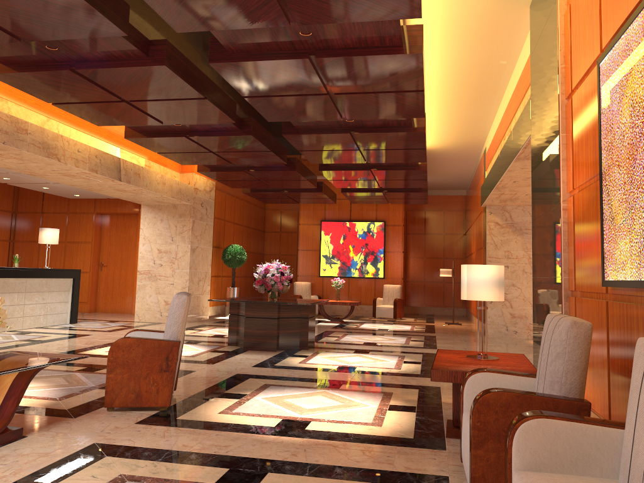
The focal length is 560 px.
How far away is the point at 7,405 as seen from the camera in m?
3.73

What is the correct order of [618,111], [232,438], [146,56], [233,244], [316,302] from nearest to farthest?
[618,111], [232,438], [146,56], [316,302], [233,244]

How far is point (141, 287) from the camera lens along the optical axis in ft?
42.9

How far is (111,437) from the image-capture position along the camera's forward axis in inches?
151

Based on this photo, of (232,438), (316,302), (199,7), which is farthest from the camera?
(316,302)

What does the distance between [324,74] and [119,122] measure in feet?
12.1

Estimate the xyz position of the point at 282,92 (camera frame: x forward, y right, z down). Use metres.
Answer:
(6.54, -0.46, -1.49)

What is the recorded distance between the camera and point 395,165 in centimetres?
1101

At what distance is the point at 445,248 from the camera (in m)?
18.6

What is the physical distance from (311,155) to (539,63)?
496 cm

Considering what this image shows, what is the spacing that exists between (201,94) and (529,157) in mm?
4198

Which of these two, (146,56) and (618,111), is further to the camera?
(146,56)

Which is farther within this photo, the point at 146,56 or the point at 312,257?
the point at 312,257

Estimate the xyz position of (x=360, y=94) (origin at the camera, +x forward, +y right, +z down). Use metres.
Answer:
(6.55, 0.45, -1.46)

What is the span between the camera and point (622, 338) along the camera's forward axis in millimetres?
3261

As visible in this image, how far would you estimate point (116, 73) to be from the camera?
19.9ft

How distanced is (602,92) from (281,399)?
366 centimetres

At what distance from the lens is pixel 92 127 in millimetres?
9740

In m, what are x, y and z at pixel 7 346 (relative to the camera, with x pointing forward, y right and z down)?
(8.14, -4.59, 1.85)

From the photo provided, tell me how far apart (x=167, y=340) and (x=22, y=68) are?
3655mm

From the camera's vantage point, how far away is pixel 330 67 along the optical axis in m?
5.73

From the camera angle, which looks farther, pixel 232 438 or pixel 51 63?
pixel 51 63

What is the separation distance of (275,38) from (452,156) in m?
9.25
